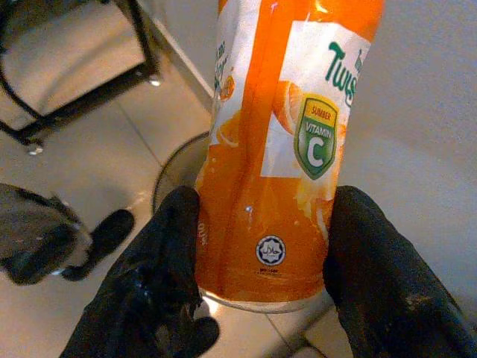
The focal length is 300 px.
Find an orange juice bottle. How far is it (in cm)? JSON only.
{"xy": [291, 56], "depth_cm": 7.5}
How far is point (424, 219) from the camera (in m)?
0.316
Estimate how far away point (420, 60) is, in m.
0.221
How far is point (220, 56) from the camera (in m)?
0.085
